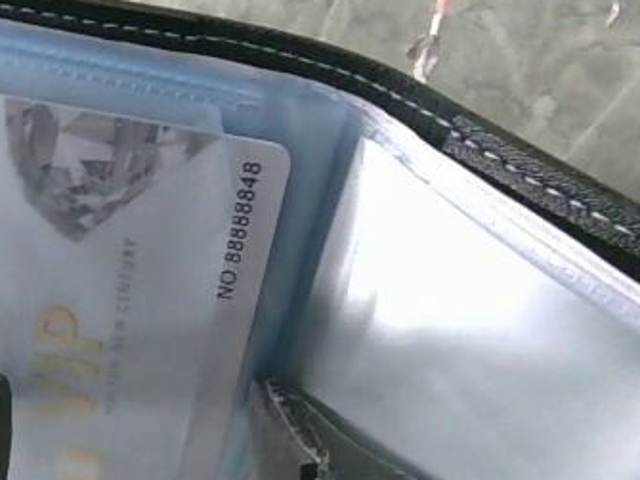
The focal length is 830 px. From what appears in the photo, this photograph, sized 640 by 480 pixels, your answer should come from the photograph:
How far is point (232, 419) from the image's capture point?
149mm

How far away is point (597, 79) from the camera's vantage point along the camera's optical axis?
134mm

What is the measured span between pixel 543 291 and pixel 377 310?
2.8 centimetres

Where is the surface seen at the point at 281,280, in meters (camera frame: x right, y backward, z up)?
(-0.007, -0.139, -0.007)

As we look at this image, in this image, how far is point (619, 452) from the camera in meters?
0.111

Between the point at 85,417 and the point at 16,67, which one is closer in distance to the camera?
the point at 16,67

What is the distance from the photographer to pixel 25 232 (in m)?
0.127

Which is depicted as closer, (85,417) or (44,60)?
(44,60)

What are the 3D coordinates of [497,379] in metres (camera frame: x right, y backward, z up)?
(0.024, -0.122, -0.020)

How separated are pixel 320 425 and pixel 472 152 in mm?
43

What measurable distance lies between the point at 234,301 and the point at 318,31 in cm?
8.8

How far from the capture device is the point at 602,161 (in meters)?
0.132

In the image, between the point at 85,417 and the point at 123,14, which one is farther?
the point at 85,417

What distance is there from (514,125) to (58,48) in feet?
0.249

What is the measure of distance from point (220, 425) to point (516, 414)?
0.054m

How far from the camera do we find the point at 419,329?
0.129 m

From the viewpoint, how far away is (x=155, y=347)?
140mm

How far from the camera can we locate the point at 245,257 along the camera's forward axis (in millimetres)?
135

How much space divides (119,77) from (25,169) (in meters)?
0.021

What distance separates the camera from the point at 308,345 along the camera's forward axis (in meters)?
0.146

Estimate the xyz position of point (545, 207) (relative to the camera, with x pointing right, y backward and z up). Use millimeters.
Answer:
(28, -114, 4)
